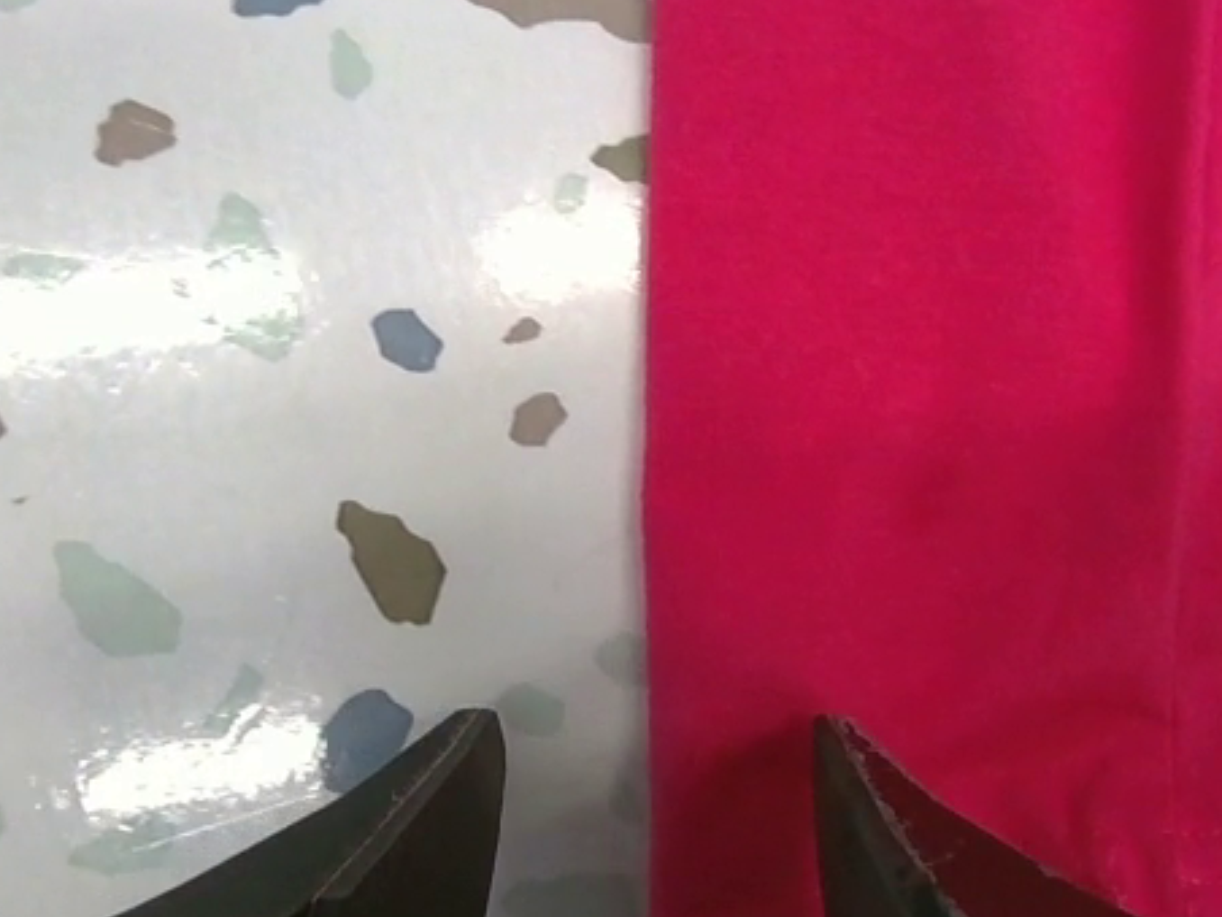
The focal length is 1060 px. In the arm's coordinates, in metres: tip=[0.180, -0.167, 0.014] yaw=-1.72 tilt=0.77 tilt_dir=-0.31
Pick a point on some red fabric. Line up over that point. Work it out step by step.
Red fabric: pixel (1107, 315)
Where the gripper would land: (649, 725)
Gap right in the image ~ 0.069 m
Gap up in the image ~ 0.061 m
Image right, in the arm's axes = (cos(yaw), sin(yaw)) = (cos(-1.72), sin(-1.72)) = (-0.149, -0.989)
Image up, in the arm's axes = (-sin(yaw), cos(yaw)) = (0.989, -0.149)
Move = gap right * image right + gap up * image up = 0.069 * (-0.149, -0.989) + 0.061 * (0.989, -0.149) = (0.050, -0.077) m
Target = tip + move = (0.180, -0.167) + (0.050, -0.077) = (0.230, -0.244) m
Distance to move = sqrt(0.050**2 + (-0.077)**2) = 0.092 m
Lined up to begin with (within 0.02 m)? 0.092 >= 0.02, so no
